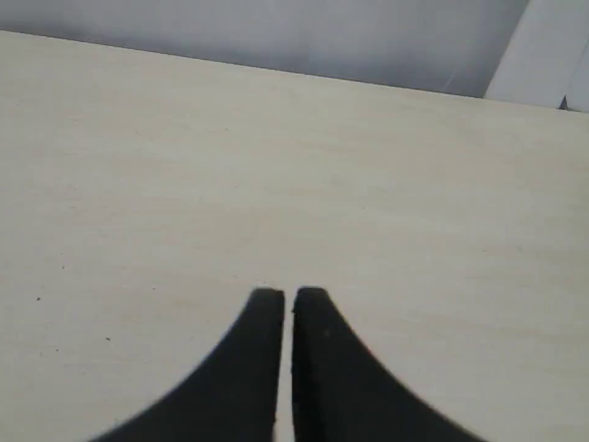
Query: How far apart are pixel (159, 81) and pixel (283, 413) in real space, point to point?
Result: 42.2 cm
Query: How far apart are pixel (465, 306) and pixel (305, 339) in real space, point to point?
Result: 31.9 cm
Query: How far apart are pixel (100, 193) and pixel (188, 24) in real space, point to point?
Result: 33.6 cm
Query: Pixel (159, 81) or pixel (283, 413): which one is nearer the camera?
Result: Pixel (283, 413)
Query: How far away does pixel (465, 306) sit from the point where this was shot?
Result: 38.8 cm
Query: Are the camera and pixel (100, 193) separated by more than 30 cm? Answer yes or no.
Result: Yes
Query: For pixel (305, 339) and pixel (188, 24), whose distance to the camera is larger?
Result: Pixel (188, 24)
